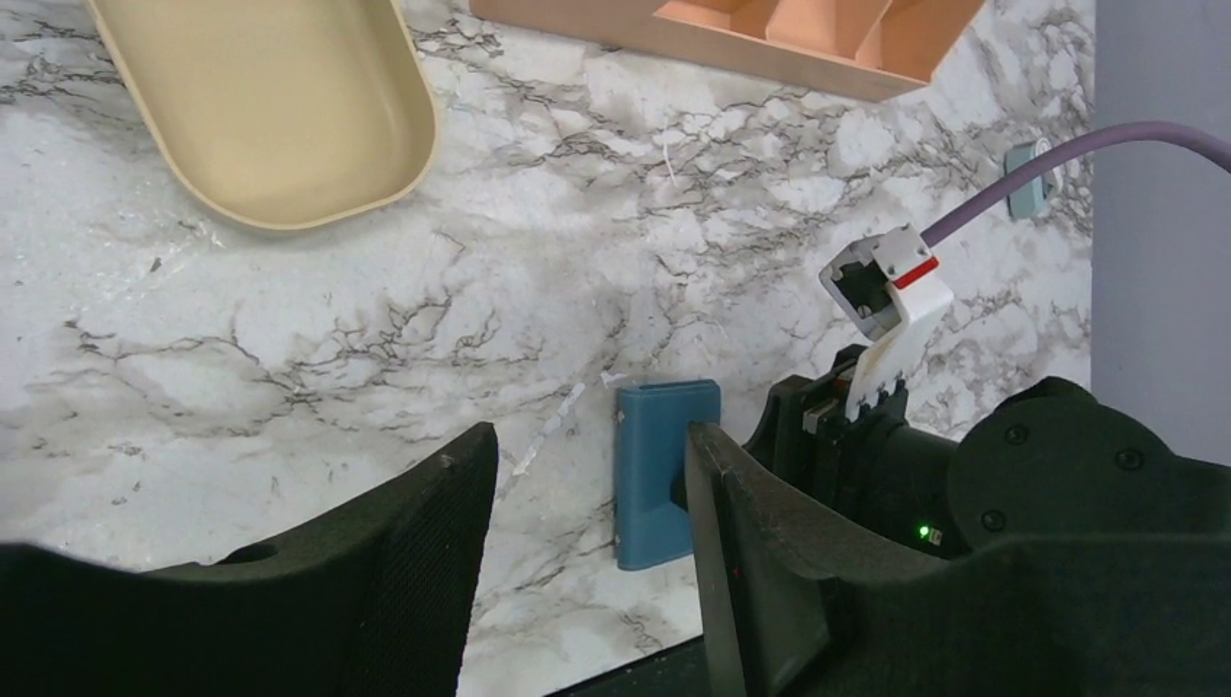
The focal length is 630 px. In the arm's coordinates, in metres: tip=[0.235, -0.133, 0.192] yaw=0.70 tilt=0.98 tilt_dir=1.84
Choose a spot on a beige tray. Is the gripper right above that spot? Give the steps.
Beige tray: at (279, 87)
Where the gripper would land: (404, 387)
Gap right in the picture ≈ -0.052 m
Gap up in the picture ≈ 0.132 m
Picture right, in the arm's axes = (cos(yaw), sin(yaw)) = (cos(0.70), sin(0.70)) = (0.765, 0.644)
Picture up, in the arm's axes = (-sin(yaw), cos(yaw)) = (-0.644, 0.765)
Move = gap right × picture right + gap up × picture up = -0.052 × (0.765, 0.644) + 0.132 × (-0.644, 0.765) = (-0.125, 0.067) m
New position = tip + move = (0.235, -0.133) + (-0.125, 0.067) = (0.110, -0.066) m
Distance to move = √((-0.125)² + 0.067²) = 0.142 m
Lined up (within 0.02 m)? 0.142 ≥ 0.02, so no
